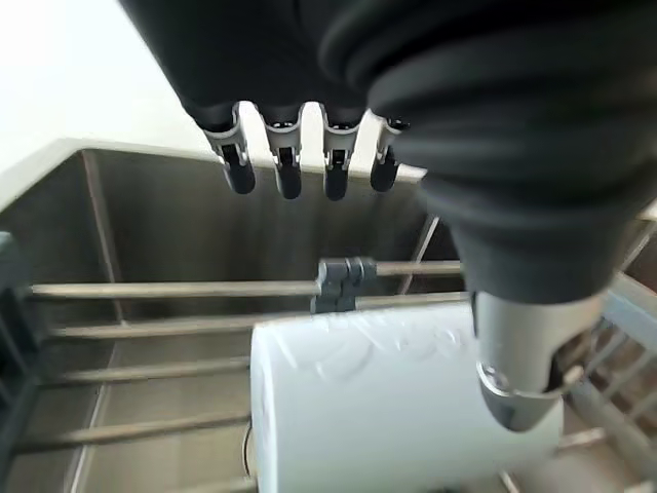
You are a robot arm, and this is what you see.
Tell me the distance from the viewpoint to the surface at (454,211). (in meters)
0.059 m
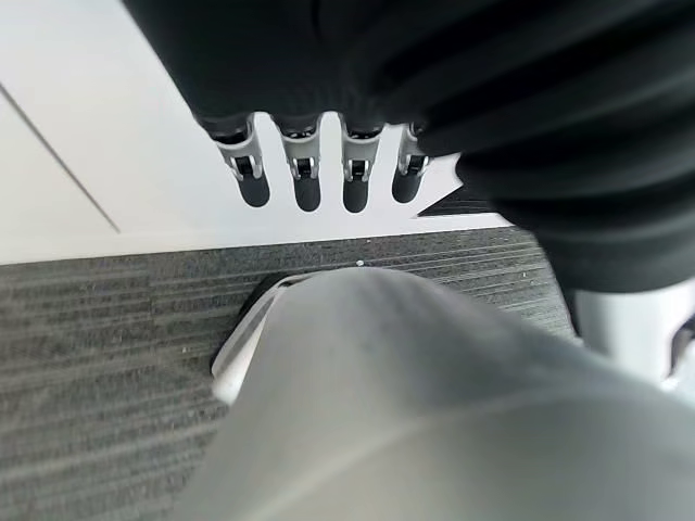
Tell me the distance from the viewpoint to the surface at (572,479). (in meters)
0.080 m
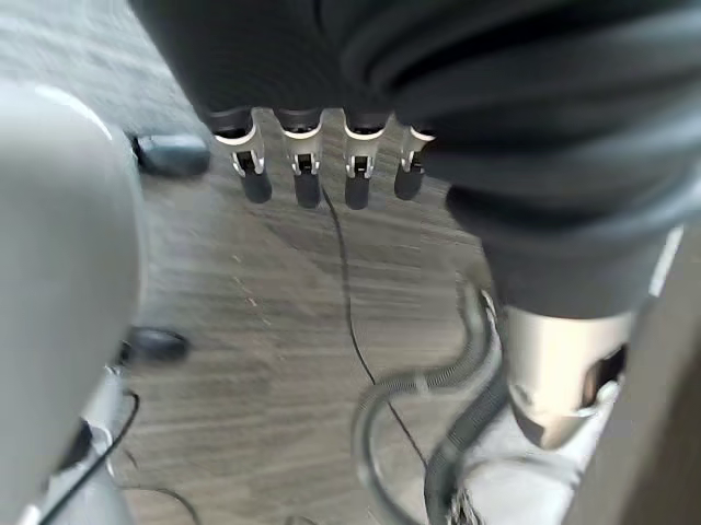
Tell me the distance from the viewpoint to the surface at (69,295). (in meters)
0.182 m
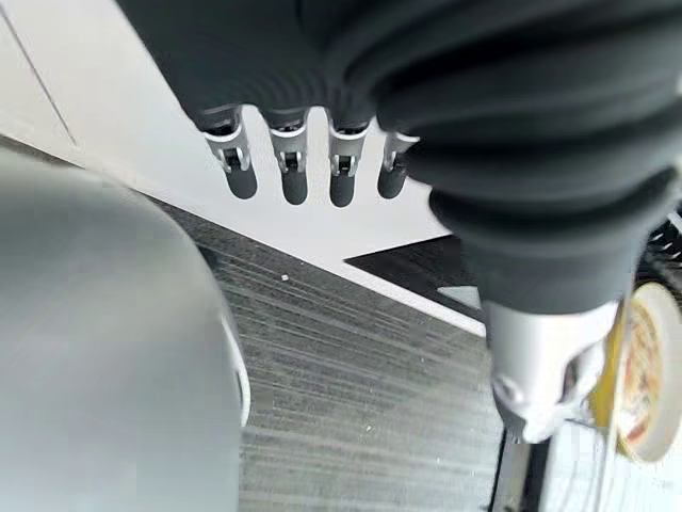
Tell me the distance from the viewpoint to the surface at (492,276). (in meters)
0.062 m
